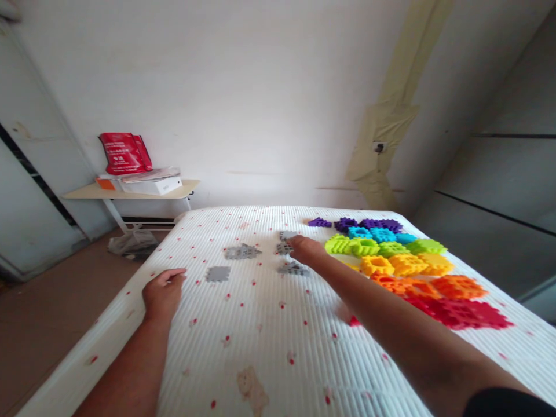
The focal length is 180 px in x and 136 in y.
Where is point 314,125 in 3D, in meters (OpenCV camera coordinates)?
(0.248, -0.762, 1.288)

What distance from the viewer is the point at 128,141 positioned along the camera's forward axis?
1073 mm

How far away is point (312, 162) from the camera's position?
4.583 feet

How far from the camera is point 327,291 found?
0.41m

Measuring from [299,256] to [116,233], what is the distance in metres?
2.01

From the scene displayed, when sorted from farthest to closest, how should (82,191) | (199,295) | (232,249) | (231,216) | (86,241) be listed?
(86,241) > (82,191) > (231,216) > (232,249) > (199,295)

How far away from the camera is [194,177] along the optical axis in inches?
55.95

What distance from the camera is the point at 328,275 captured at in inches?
13.28

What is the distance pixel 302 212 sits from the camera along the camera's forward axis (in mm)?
741

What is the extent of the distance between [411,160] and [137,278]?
1.51 metres

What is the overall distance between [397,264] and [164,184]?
1197 mm

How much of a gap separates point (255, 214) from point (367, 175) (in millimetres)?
1003

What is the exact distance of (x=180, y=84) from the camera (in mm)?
1200

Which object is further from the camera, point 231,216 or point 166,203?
point 166,203

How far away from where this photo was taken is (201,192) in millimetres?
1454

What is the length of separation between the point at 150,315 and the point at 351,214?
0.71m

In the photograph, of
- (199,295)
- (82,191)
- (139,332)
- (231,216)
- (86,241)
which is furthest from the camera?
(86,241)

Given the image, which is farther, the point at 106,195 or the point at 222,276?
the point at 106,195

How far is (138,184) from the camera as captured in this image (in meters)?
1.03

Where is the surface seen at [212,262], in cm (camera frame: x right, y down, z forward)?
(-17.1, 18.6, 46.1)

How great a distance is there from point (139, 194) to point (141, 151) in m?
0.41

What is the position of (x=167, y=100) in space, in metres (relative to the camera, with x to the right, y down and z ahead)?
(-0.806, -1.047, 1.232)

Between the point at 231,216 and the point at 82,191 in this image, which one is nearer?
the point at 231,216
